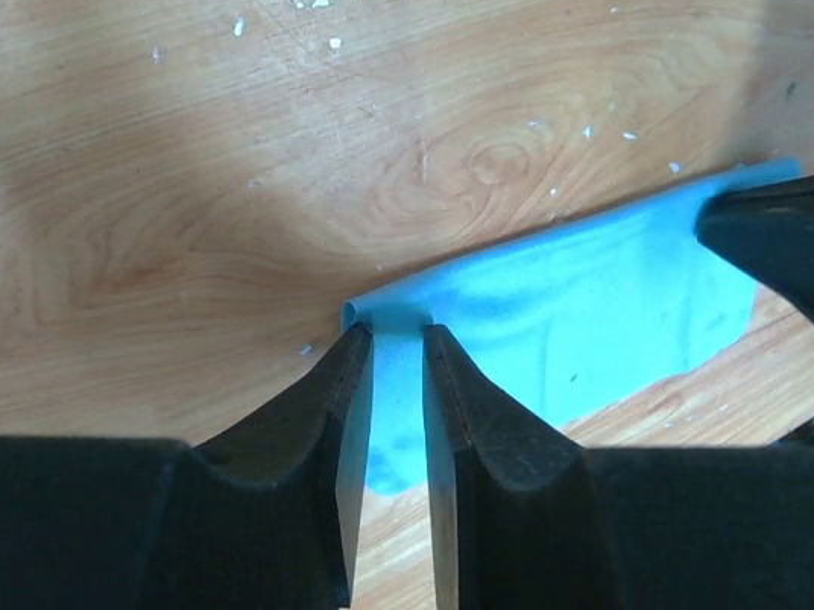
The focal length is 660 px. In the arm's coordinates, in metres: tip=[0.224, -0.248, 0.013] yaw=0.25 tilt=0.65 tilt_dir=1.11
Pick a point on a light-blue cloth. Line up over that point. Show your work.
Light-blue cloth: at (589, 307)
Spot straight below the gripper: (389, 326)
Gap right in the picture ≈ 0.063 m
Gap up in the picture ≈ -0.009 m (measured parallel to the ground, though from here the point appears above the landing spot)
Picture right, in the arm's axes = (cos(yaw), sin(yaw)) = (cos(0.25), sin(0.25)) = (0.969, 0.247)
Picture up, in the arm's axes = (-sin(yaw), cos(yaw)) = (-0.247, 0.969)
Move = gap right × picture right + gap up × picture up = 0.063 × (0.969, 0.247) + (-0.009) × (-0.247, 0.969) = (0.063, 0.007) m
New position = tip + move = (0.224, -0.248) + (0.063, 0.007) = (0.287, -0.241) m
Distance to move = √(0.063² + 0.007²) = 0.063 m
Lined up to begin with (within 0.02 m)? 0.063 ≥ 0.02, so no
